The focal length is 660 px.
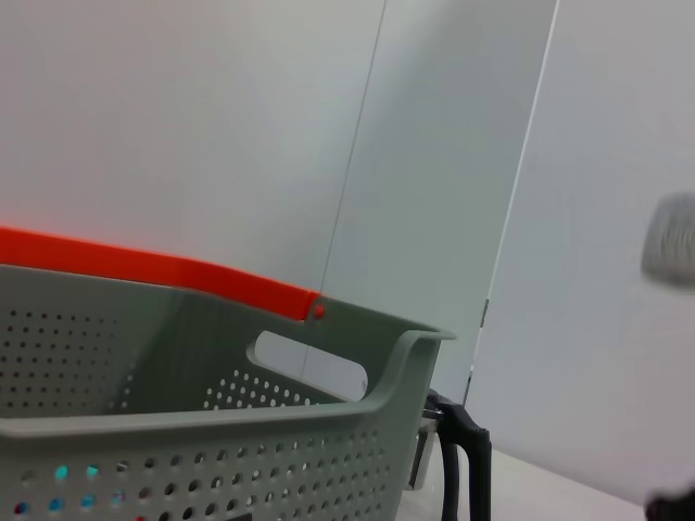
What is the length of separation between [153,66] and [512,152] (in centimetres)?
60.1

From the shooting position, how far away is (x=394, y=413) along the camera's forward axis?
33.7 cm

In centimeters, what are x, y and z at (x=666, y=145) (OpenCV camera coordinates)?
(42.4, -15.6, 87.1)

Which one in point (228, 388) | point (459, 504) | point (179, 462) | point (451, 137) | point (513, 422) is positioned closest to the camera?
point (179, 462)

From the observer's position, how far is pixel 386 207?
738 mm

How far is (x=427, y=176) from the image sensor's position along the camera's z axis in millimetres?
790

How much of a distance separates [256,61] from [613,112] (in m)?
0.569

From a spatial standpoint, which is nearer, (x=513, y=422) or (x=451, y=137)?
(x=451, y=137)

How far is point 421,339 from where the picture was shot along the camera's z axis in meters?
0.337

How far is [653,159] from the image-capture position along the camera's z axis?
2.879ft

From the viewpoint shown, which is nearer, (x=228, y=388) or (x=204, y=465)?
(x=204, y=465)

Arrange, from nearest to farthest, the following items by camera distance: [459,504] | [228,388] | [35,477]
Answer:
[35,477] < [228,388] < [459,504]

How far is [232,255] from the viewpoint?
57.7cm

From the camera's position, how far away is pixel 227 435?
0.246 m

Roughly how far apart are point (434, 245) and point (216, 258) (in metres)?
0.354

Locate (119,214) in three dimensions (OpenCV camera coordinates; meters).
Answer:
(-0.161, -0.037, 0.485)

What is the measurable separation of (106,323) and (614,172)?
70.6 centimetres

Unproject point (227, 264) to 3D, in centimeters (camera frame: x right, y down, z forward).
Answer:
(-9.8, -0.1, 57.4)

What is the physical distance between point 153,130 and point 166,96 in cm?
2.8

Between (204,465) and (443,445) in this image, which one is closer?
(204,465)

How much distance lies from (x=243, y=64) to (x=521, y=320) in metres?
0.581

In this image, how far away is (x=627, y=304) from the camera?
87.6 cm

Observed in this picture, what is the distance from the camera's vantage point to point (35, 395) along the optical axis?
448 mm
